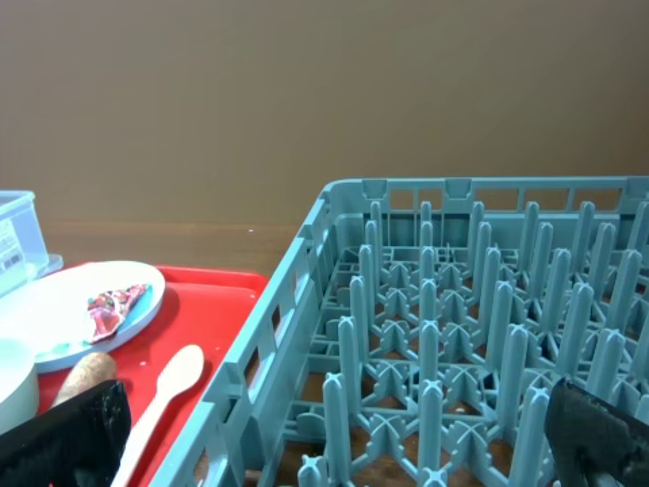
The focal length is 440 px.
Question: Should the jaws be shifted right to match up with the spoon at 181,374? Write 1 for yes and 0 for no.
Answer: 0

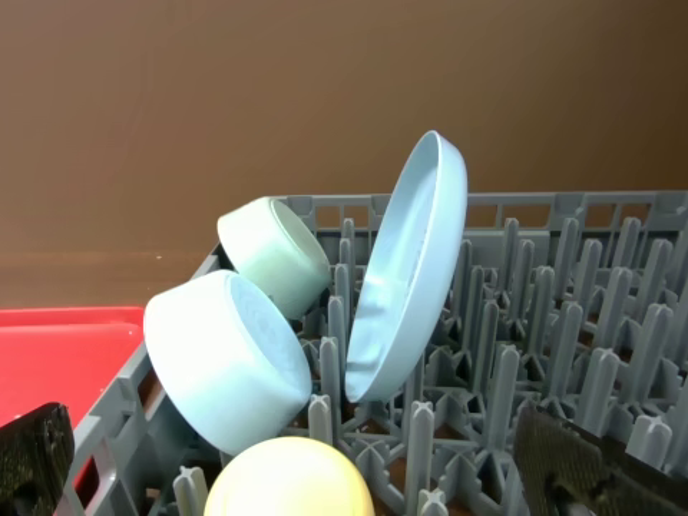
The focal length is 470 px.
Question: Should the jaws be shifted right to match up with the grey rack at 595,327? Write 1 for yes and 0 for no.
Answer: 1

